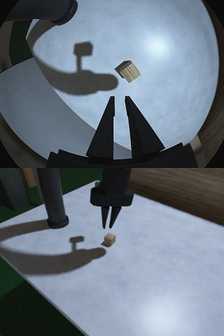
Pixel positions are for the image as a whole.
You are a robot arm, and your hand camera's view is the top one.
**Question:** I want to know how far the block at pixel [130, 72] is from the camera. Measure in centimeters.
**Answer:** 15.3 cm from the camera.

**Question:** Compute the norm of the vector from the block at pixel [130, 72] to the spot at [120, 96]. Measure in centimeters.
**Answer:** Best guess: 9.4 cm.

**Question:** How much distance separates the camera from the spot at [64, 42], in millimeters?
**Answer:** Depth: 169 mm.

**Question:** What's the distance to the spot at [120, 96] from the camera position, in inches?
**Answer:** Close to 8.8 in.

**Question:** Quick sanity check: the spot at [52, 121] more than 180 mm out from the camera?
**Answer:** Yes.

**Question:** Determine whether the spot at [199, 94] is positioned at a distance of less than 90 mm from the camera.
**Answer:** No.

